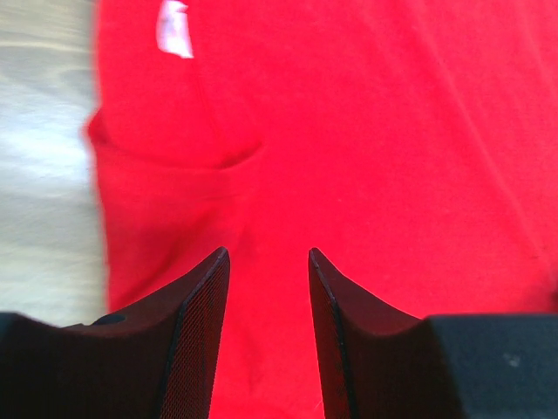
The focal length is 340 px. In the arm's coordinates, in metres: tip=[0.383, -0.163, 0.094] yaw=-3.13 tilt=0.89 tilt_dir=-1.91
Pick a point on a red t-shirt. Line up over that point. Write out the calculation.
Red t-shirt: pixel (380, 133)
Where the gripper would land: (229, 239)
Error right in the image ≈ 0.112 m
Error up in the image ≈ 0.072 m
Image right, in the arm's axes = (cos(yaw), sin(yaw)) = (cos(-3.13), sin(-3.13)) = (-1.000, -0.012)
Image up, in the arm's axes = (-sin(yaw), cos(yaw)) = (0.012, -1.000)
Move = error right * image right + error up * image up = 0.112 * (-1.000, -0.012) + 0.072 * (0.012, -1.000) = (-0.111, -0.073) m
New position = tip + move = (0.383, -0.163) + (-0.111, -0.073) = (0.272, -0.236) m
Distance to move = sqrt((-0.111)^2 + (-0.073)^2) = 0.133 m
Lined up to begin with (within 0.02 m)? 0.133 >= 0.02, so no
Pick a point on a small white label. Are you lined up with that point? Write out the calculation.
Small white label: pixel (173, 32)
Where the gripper would land: (229, 239)
Error right in the image ≈ -0.031 m
Error up in the image ≈ 0.120 m
Image right, in the arm's axes = (cos(yaw), sin(yaw)) = (cos(-3.13), sin(-3.13)) = (-1.000, -0.012)
Image up, in the arm's axes = (-sin(yaw), cos(yaw)) = (0.012, -1.000)
Move = error right * image right + error up * image up = -0.031 * (-1.000, -0.012) + 0.120 * (0.012, -1.000) = (0.032, -0.120) m
New position = tip + move = (0.383, -0.163) + (0.032, -0.120) = (0.415, -0.283) m
Distance to move = sqrt(0.032^2 + (-0.120)^2) = 0.124 m
Lined up (within 0.02 m)? 0.124 >= 0.02, so no
